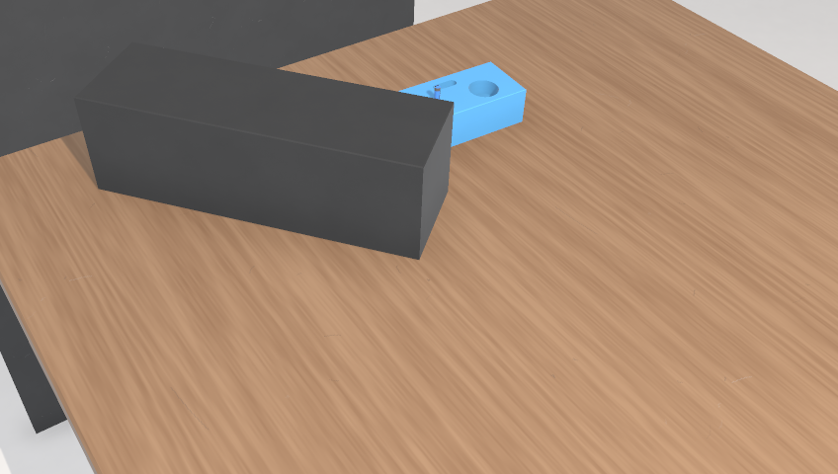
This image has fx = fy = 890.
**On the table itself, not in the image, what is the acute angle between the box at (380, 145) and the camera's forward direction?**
76°

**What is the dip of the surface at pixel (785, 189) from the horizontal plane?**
0°

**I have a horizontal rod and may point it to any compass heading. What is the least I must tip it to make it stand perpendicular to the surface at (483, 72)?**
90°

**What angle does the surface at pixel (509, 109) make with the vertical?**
0°

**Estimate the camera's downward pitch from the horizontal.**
42°

